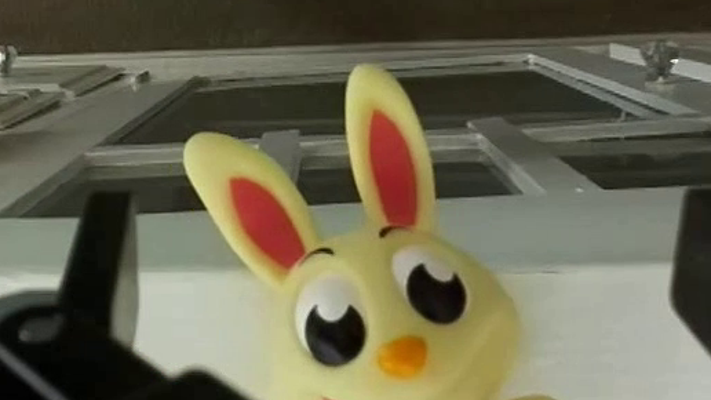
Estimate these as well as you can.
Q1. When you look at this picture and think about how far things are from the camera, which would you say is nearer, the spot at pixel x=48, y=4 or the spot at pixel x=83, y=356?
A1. Depth-wise, of the spot at pixel x=48, y=4 and the spot at pixel x=83, y=356, the nearer is the spot at pixel x=83, y=356.

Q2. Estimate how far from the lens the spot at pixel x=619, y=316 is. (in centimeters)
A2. The distance from the camera to the spot at pixel x=619, y=316 is 27.3 centimetres.

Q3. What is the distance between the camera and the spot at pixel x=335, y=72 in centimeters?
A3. Measured from the camera, the spot at pixel x=335, y=72 is 116.5 centimetres away.

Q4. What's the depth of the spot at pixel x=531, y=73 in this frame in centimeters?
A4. The distance between the lens and the spot at pixel x=531, y=73 is 104.4 centimetres.

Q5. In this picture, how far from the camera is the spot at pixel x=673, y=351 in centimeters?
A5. Relative to the camera, the spot at pixel x=673, y=351 sits at a depth of 27.6 centimetres.

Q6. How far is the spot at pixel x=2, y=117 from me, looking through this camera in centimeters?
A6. The z-distance from the camera to the spot at pixel x=2, y=117 is 74.9 centimetres.

